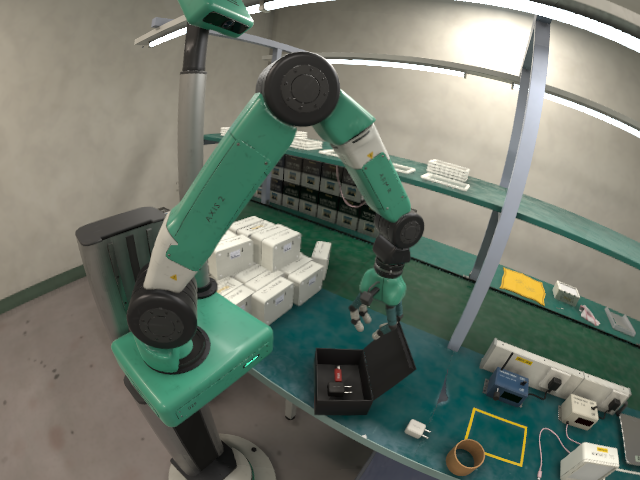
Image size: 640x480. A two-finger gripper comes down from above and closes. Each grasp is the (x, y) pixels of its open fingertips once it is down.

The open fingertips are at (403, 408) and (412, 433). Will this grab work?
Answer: No

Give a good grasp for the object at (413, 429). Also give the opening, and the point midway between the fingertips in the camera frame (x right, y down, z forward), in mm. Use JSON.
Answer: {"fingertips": [[408, 418], [417, 443]], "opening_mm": 79, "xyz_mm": [228, 467, 586]}

